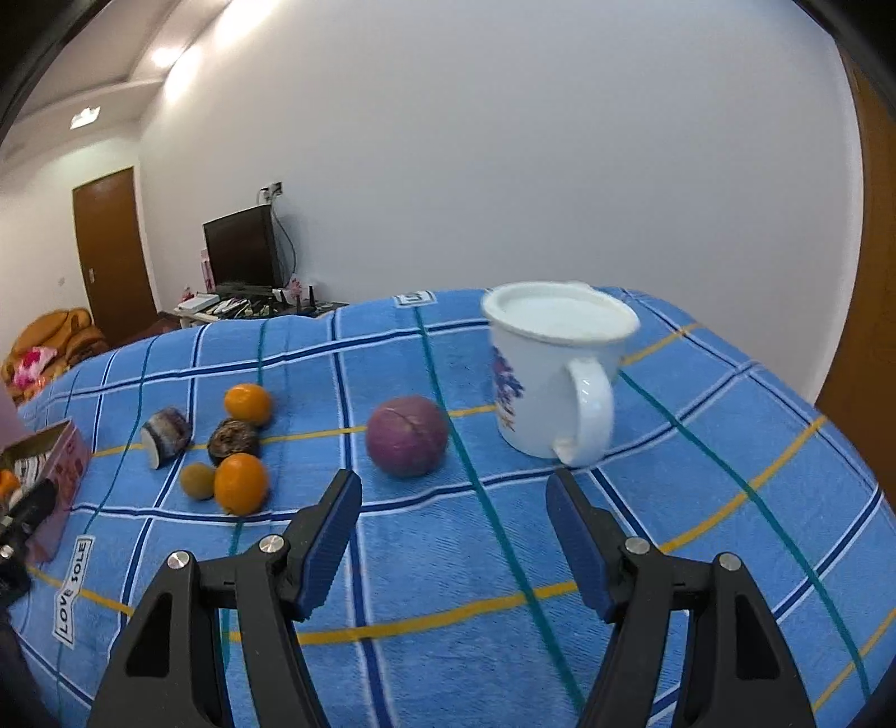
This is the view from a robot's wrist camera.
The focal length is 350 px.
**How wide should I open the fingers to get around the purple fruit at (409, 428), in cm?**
4.8 cm

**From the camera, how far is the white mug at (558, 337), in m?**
0.169 m

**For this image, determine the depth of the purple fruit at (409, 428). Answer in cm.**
19.0 cm

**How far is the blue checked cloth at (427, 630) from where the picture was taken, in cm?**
12.5 cm

